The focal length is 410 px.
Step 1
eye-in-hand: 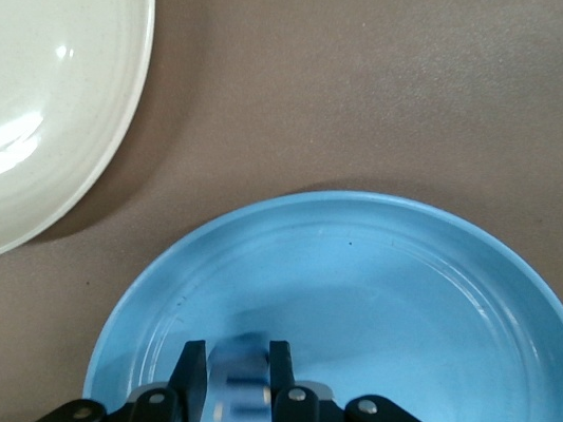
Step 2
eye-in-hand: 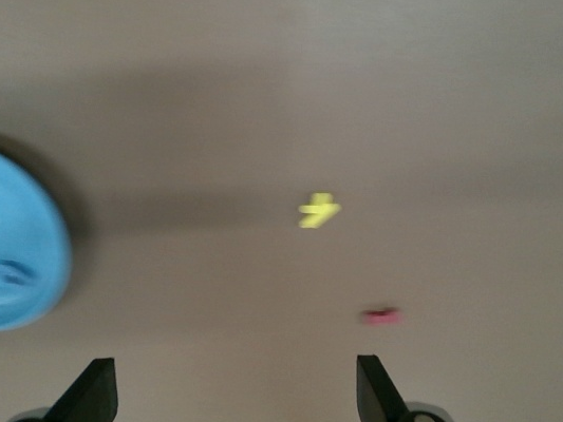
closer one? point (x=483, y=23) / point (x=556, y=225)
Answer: point (x=483, y=23)
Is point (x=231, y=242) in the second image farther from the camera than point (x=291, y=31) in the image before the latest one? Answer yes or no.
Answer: yes
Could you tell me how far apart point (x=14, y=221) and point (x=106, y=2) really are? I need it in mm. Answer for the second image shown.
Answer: 218 millimetres
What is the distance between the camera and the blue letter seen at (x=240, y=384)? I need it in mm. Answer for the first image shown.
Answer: 147 millimetres
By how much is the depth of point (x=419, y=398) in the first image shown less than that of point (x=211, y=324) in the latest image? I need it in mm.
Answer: 257 millimetres
